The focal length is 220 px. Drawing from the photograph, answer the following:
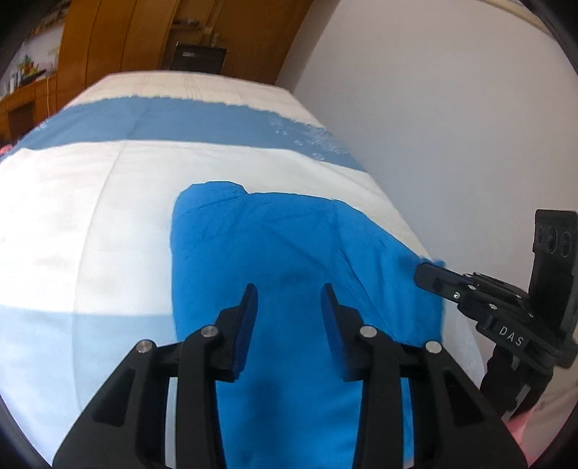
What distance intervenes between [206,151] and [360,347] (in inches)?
15.11

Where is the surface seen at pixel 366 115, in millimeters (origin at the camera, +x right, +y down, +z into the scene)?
(476, -749, 1151)

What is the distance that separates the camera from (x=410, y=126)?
2.929 feet

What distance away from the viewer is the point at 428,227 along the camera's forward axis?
861 millimetres

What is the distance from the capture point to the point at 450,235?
761 mm

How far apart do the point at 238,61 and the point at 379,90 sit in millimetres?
1752

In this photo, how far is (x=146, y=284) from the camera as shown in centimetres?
18.0

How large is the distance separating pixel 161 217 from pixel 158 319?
12.6cm

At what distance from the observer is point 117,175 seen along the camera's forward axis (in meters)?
0.243

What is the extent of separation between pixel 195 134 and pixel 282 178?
8.07 inches

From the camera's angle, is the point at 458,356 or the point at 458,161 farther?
the point at 458,161

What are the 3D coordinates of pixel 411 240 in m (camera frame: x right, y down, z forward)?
(0.267, 0.007, 0.430)

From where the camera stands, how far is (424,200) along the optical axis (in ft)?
2.876

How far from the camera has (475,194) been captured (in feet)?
2.127

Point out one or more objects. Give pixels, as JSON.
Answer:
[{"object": "blue padded jacket", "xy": [275, 253]}, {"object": "bed", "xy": [90, 202]}]

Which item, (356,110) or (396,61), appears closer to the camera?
(396,61)

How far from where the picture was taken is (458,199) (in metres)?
0.720

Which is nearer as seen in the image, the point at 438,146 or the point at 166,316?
the point at 166,316
